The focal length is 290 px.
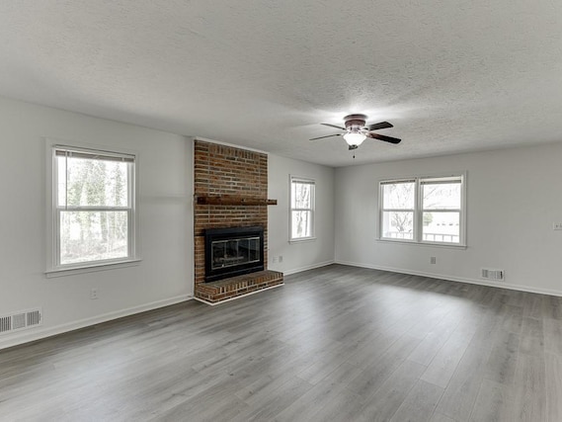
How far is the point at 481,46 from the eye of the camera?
192 cm

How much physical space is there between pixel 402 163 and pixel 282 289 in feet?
12.4

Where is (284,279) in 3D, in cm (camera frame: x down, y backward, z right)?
(139, -593, 9)

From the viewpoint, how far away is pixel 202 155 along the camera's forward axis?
4.78 m

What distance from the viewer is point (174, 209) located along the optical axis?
451cm

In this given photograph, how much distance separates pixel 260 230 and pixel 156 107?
9.81 ft

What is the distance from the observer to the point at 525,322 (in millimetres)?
3552

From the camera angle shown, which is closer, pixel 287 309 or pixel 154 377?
pixel 154 377

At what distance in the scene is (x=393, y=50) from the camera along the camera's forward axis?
203 cm

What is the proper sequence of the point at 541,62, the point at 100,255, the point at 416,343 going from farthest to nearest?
the point at 100,255, the point at 416,343, the point at 541,62

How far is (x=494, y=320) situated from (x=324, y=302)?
7.32 feet

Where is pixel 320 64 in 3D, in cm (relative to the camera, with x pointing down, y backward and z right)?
(-114, -225, 31)

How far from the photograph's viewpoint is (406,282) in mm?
5579

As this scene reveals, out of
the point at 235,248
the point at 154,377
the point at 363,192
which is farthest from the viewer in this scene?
the point at 363,192

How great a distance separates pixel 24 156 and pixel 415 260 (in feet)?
21.6

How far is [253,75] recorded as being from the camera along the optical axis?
2472 millimetres

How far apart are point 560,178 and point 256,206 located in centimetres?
522

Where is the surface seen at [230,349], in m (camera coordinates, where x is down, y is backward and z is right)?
(1.42, -3.00, -0.51)

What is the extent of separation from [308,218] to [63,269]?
4755mm

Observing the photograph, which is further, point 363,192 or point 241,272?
point 363,192

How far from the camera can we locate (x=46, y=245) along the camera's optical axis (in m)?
3.38

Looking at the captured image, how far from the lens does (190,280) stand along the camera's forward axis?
471 centimetres

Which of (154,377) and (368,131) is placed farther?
(368,131)
